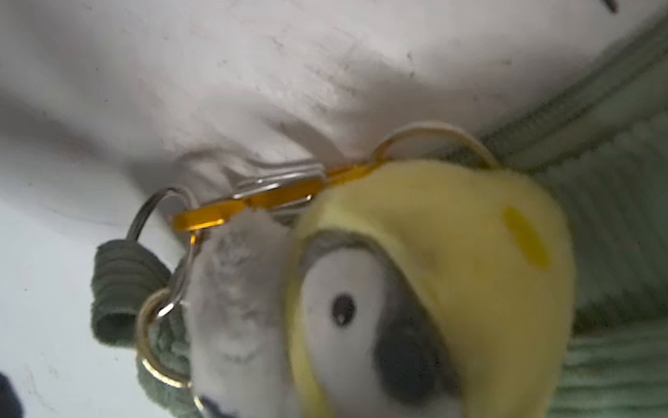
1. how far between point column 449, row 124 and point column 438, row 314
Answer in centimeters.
4.4
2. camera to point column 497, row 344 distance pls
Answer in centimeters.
8.3
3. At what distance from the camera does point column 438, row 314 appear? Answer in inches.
3.2
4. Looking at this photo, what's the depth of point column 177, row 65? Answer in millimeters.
126
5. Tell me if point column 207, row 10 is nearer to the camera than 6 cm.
No.
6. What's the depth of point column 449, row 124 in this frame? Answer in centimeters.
11.1
